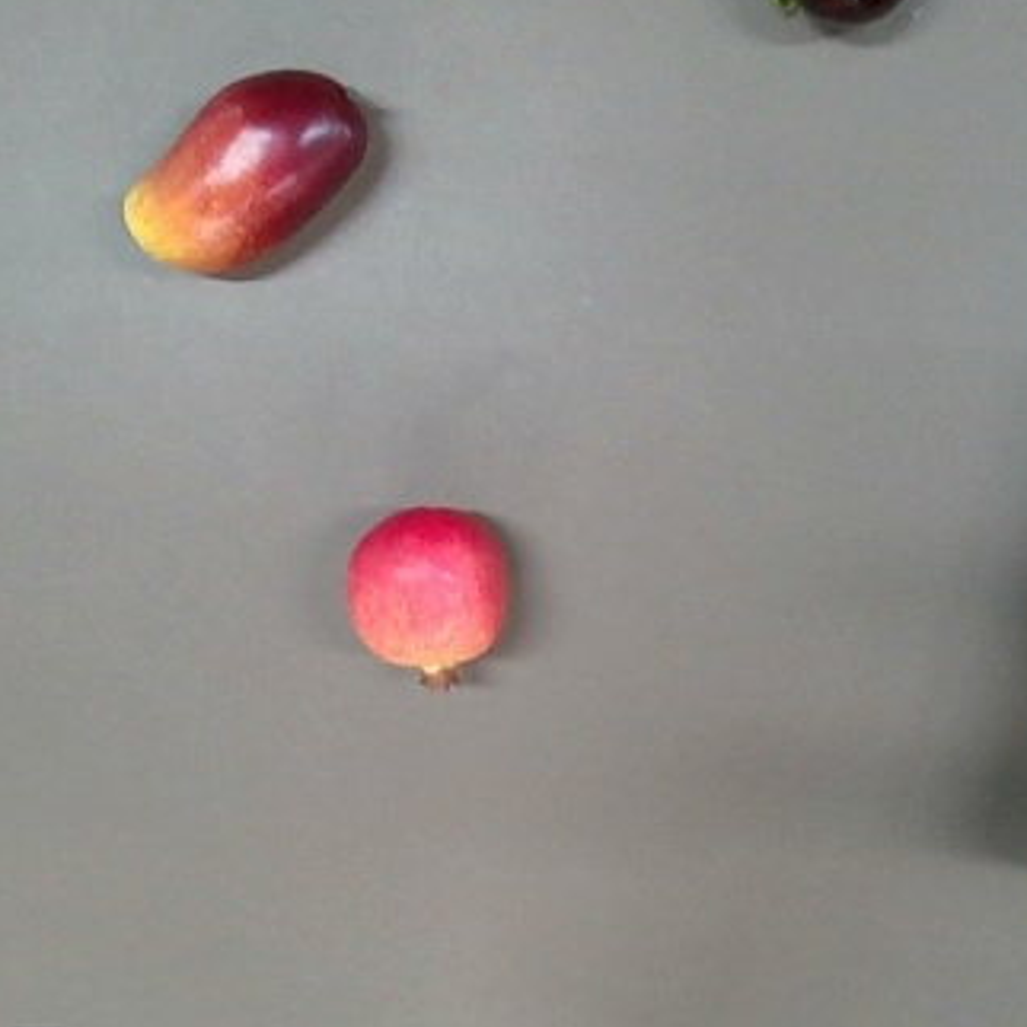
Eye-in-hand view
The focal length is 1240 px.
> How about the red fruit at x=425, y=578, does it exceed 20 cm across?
Nope.
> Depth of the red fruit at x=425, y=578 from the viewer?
I'd estimate 56.6 cm.
